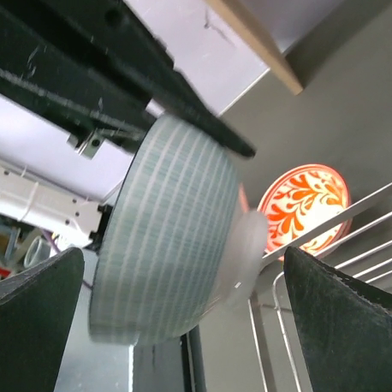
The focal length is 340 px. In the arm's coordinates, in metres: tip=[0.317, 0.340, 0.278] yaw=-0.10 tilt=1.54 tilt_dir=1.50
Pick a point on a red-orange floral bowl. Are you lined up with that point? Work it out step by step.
Red-orange floral bowl: pixel (306, 205)
Where the gripper would land, going straight down: (389, 355)
Offset right in the image ≈ -0.032 m
Offset up in the image ≈ 0.176 m
Image right, in the arm's axes = (cos(yaw), sin(yaw)) = (cos(-0.10), sin(-0.10)) = (0.995, -0.100)
Image up, in the arm's axes = (-sin(yaw), cos(yaw)) = (0.100, 0.995)
Move = offset right × image right + offset up × image up = -0.032 × (0.995, -0.100) + 0.176 × (0.100, 0.995) = (-0.014, 0.178) m
Goal = tip + move = (0.317, 0.340) + (-0.014, 0.178) = (0.303, 0.518) m
Distance to move = √((-0.014)² + 0.178²) = 0.179 m
Lined up (within 0.02 m)? 0.179 ≥ 0.02, so no
